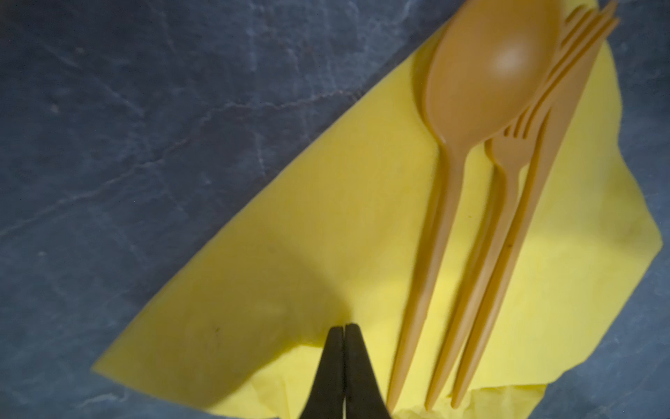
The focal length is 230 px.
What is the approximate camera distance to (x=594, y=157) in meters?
0.109

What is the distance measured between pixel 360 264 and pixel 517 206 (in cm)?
7.4

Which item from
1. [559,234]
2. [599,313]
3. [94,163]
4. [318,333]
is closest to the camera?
[94,163]

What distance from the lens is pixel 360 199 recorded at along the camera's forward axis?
84mm

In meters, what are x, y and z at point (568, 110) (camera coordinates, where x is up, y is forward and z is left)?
(0.035, 0.093, -0.091)

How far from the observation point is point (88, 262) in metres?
0.072

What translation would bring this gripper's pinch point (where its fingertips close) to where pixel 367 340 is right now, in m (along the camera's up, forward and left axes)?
(-0.004, 0.009, -0.013)

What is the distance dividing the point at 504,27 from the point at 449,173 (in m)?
0.043

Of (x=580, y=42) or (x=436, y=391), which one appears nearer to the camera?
(x=580, y=42)

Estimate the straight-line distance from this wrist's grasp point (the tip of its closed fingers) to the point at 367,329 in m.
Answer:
0.015

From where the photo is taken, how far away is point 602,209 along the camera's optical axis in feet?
0.395

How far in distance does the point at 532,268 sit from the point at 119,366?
0.181 metres

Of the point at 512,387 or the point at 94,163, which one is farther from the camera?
the point at 512,387

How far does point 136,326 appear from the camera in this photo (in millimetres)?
81

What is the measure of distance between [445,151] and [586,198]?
90 millimetres

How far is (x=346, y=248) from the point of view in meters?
0.087

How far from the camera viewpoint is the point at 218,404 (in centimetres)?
9.7

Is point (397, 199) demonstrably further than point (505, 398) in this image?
No

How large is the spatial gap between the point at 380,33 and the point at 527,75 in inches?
1.98

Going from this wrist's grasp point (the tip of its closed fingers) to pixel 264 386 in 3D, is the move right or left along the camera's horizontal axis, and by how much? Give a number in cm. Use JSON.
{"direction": "left", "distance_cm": 3.0}

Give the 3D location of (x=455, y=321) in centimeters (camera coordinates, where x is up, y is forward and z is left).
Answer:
(-5.3, 11.6, -5.7)

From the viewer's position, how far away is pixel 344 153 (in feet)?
0.257

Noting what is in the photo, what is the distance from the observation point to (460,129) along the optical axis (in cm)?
8.1

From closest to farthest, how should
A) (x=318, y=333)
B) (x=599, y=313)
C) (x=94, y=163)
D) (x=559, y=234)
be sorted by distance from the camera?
(x=94, y=163) < (x=318, y=333) < (x=559, y=234) < (x=599, y=313)

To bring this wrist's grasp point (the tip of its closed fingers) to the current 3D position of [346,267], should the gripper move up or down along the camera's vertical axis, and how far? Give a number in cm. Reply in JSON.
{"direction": "up", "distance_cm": 2.9}

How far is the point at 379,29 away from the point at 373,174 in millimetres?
42

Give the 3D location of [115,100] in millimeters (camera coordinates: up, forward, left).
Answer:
(26, 62, 59)
